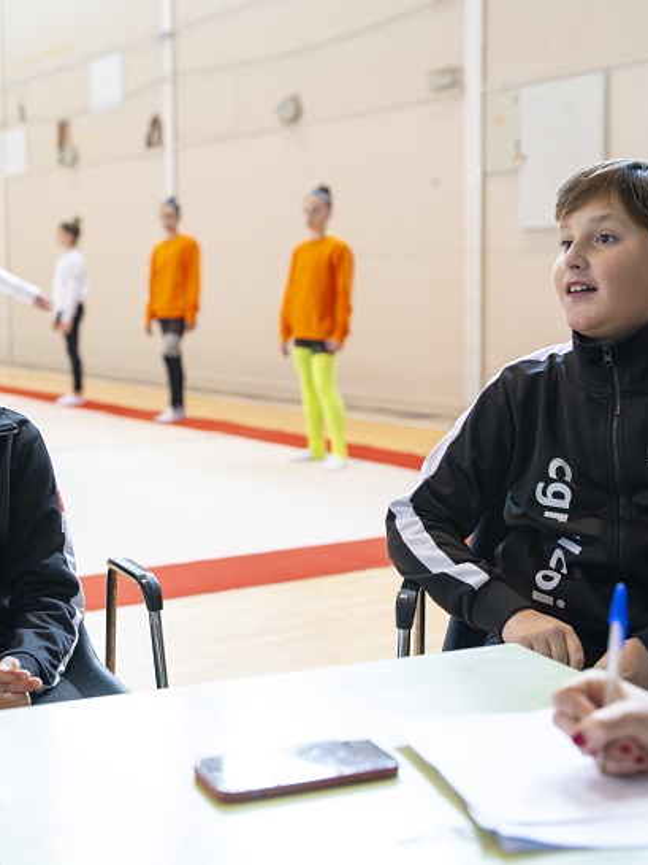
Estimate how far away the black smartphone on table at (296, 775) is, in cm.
100.8
